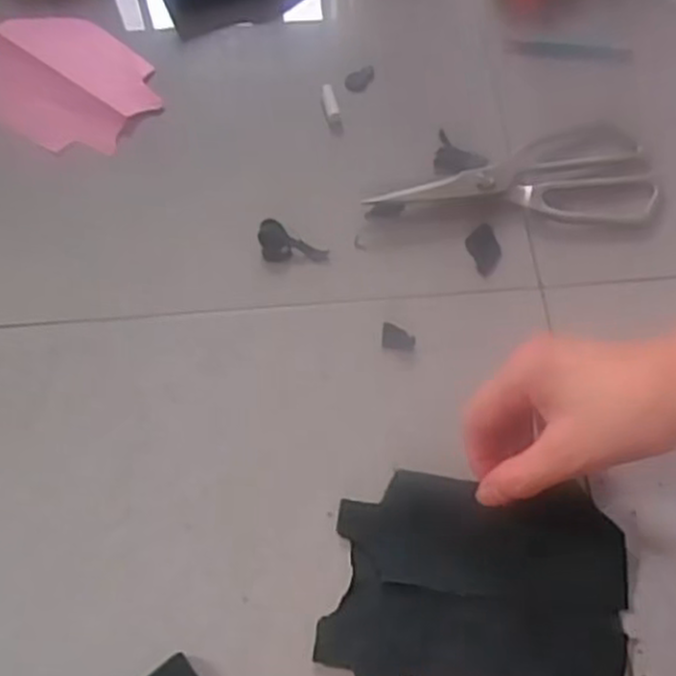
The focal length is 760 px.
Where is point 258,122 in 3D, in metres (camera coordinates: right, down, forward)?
(-0.056, -0.151, 0.534)

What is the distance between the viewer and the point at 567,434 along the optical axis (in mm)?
349

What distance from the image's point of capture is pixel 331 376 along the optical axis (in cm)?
45.3

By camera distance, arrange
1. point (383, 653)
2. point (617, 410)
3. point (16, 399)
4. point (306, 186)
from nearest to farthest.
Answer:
point (617, 410) → point (383, 653) → point (16, 399) → point (306, 186)

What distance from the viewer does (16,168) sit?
517mm

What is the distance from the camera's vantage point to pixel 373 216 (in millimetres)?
498

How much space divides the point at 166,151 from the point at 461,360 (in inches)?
9.77

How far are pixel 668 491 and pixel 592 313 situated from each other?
114 mm

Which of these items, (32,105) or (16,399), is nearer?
(16,399)

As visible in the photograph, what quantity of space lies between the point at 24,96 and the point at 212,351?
0.242 meters

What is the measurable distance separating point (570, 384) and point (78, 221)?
330mm

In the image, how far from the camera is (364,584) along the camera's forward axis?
0.397m

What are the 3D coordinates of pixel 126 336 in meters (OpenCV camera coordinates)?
(-0.130, -0.001, 0.463)

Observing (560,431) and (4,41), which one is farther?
(4,41)

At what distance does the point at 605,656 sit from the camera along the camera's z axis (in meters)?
0.383

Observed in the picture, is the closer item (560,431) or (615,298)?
(560,431)

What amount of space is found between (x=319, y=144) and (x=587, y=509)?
0.969ft

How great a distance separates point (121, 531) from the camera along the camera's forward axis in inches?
16.27

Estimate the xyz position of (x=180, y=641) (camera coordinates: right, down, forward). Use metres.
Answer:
(-0.081, 0.156, 0.387)

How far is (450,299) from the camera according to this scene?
0.477m

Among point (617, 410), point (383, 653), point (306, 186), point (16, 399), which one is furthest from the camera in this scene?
point (306, 186)

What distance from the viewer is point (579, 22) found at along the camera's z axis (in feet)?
1.946

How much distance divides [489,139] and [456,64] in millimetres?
83
